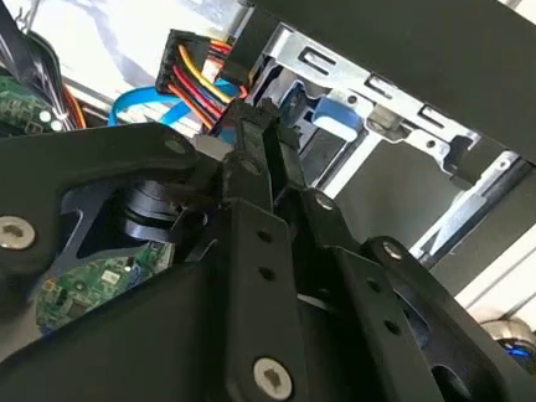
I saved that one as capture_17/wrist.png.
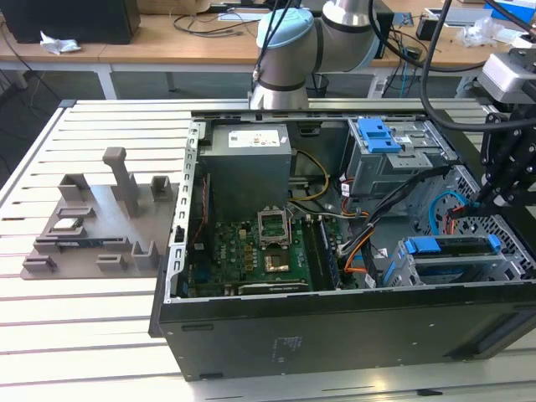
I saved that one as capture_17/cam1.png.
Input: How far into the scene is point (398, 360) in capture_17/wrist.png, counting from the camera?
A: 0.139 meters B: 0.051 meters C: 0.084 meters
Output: C
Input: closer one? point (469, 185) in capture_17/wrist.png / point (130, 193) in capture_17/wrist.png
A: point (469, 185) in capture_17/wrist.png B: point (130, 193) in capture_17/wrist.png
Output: B
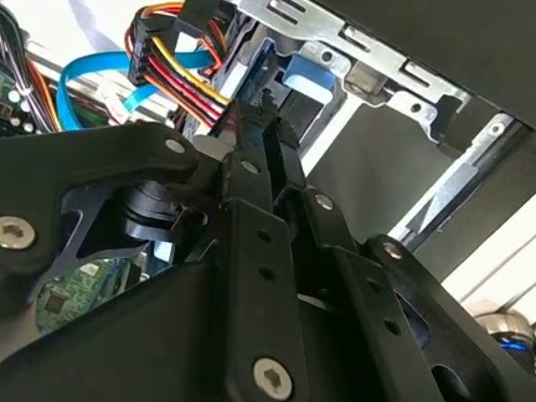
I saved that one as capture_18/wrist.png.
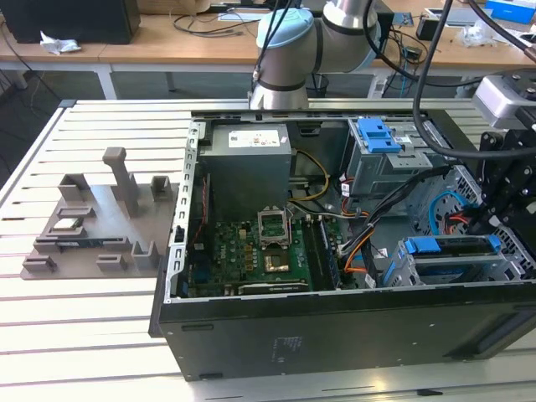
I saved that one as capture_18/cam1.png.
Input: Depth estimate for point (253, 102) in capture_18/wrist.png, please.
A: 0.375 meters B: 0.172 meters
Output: B
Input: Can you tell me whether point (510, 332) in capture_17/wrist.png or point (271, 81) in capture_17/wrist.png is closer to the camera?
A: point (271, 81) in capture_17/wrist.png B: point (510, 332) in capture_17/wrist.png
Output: A
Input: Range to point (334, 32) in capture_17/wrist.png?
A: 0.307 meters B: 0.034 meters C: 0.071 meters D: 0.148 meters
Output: D
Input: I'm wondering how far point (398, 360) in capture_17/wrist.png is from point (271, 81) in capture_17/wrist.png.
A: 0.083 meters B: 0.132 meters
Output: B
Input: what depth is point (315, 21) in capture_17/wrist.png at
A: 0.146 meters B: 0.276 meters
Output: A
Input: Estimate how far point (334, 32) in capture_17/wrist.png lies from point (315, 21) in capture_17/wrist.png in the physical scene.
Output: 0.007 meters
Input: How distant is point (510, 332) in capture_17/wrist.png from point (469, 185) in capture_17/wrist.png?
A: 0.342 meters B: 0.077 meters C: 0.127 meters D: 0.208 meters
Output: A
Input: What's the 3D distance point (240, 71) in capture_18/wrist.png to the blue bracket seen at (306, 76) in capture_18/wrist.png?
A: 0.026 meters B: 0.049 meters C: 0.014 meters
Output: A
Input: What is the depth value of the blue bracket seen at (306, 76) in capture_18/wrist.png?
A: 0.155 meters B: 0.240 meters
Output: A
